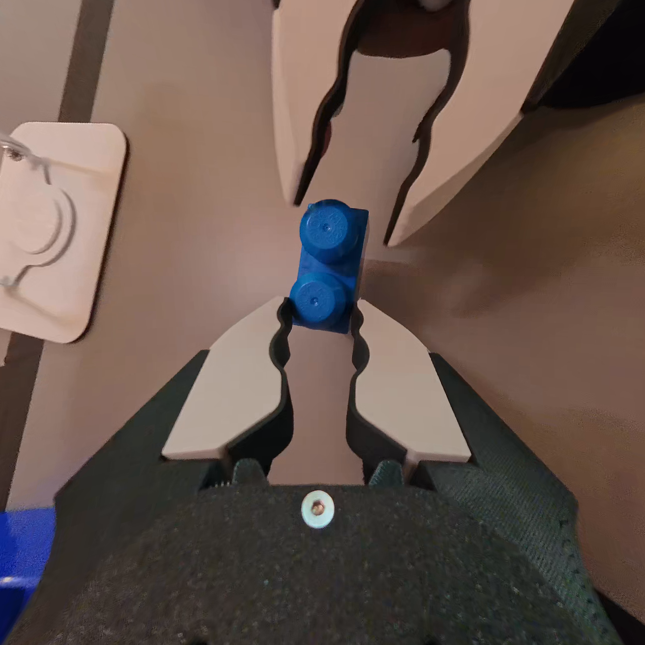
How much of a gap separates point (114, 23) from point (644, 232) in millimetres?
516

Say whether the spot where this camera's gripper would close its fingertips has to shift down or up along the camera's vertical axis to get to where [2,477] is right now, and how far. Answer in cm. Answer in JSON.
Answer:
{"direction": "down", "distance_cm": 16.9}

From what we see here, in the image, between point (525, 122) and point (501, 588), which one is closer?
point (501, 588)

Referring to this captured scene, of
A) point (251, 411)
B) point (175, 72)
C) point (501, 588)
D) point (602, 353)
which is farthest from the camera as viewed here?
point (175, 72)

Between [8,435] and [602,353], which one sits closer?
[602,353]

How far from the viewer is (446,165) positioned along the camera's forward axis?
0.301 feet

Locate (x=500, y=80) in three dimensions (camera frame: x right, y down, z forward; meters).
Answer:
(0.053, -0.072, 0.080)

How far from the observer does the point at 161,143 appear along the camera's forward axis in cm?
26.5

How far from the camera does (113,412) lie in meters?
0.26

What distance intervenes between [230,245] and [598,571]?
0.35m

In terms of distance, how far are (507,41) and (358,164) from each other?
15.6 cm

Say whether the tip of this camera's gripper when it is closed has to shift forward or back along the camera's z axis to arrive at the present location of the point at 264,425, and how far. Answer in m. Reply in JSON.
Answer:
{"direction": "back", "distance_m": 0.076}

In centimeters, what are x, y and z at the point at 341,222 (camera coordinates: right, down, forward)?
(0.8, -4.3, 11.7)

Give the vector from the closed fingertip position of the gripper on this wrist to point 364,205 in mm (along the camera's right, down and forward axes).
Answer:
(35, -85, 75)

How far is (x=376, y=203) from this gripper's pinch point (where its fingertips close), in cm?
12.1

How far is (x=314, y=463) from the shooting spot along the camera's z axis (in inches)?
8.39

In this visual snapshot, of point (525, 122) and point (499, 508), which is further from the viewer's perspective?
point (525, 122)

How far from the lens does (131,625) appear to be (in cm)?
3.7

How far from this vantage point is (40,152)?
293 mm

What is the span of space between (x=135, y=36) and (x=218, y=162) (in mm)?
181

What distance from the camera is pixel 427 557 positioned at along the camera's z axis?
0.143 feet

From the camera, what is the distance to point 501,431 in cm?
6.8

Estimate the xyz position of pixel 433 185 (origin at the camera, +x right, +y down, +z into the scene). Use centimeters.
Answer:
(3.9, -4.8, 9.5)

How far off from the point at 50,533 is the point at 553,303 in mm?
396

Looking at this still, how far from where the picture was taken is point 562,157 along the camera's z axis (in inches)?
7.46

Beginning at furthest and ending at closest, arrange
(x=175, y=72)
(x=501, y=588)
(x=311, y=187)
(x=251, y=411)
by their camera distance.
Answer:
(x=175, y=72)
(x=311, y=187)
(x=251, y=411)
(x=501, y=588)

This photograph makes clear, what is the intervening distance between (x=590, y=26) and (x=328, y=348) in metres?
0.19
